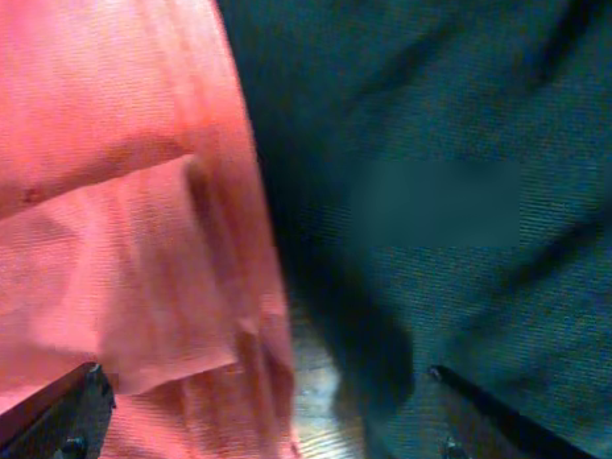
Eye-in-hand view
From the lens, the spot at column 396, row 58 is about 99 mm away.
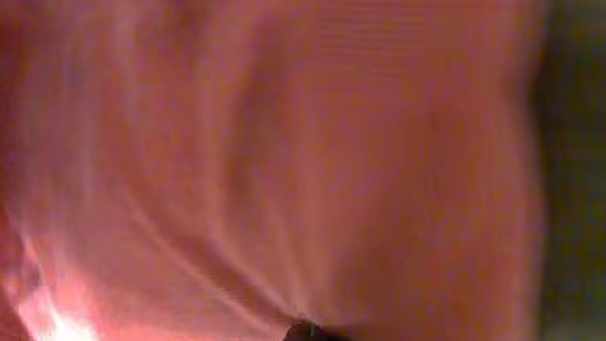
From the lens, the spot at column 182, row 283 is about 111 mm away.
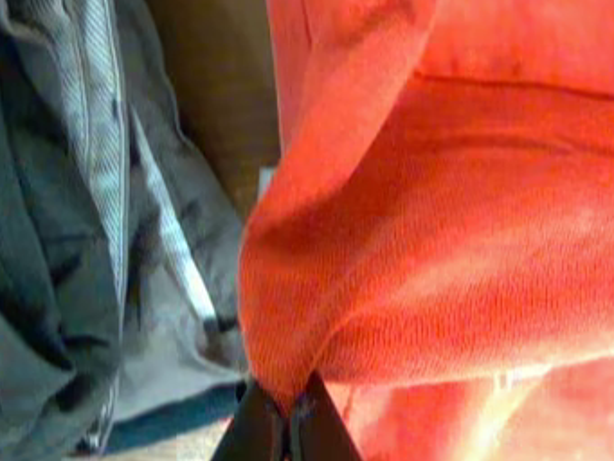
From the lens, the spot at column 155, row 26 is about 236 mm away.
